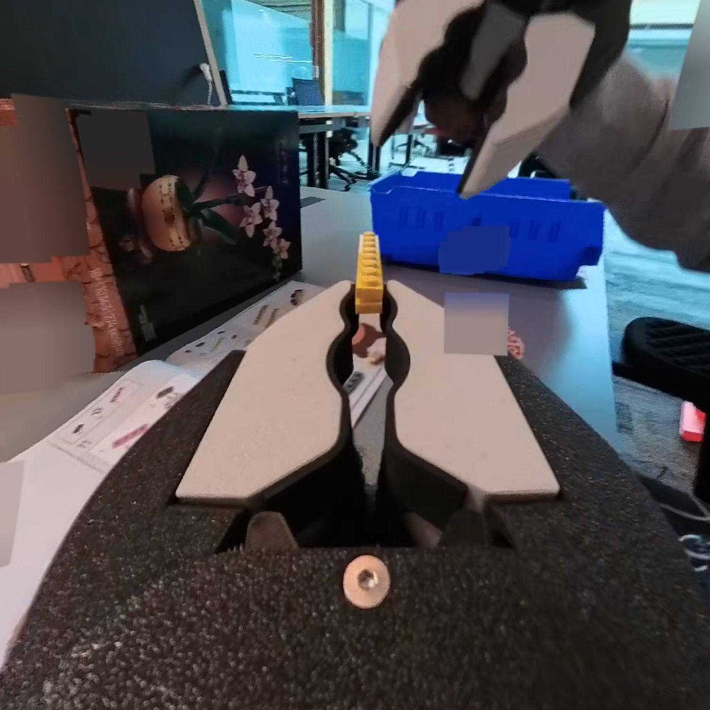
**Question:** Depth of the surface at x=148, y=445 from the viewer? Round it.
**Answer:** 8 cm

**Question:** How far is the surface at x=225, y=56 from where the picture was taken? Round it.
**Answer:** 439 cm

**Question:** Let me check the distance from the long yellow studded Lego plate seen at x=369, y=269 to the surface at x=64, y=532. Round it.
**Answer:** 21 cm

**Question:** What's the additional depth of the surface at x=614, y=257 compared with the long yellow studded Lego plate seen at x=369, y=269? Round it.
**Answer:** 237 cm

**Question:** How much farther into the scene does the surface at x=439, y=215 lie than the surface at x=109, y=402? Round it.
**Answer:** 18 cm

**Question:** Hey, which is nearer the camera, the surface at x=584, y=442 or the surface at x=64, y=532?
**Answer:** the surface at x=584, y=442

**Question:** How distant is the surface at x=439, y=215 from the surface at x=225, y=56? Round it.
**Answer:** 552 cm

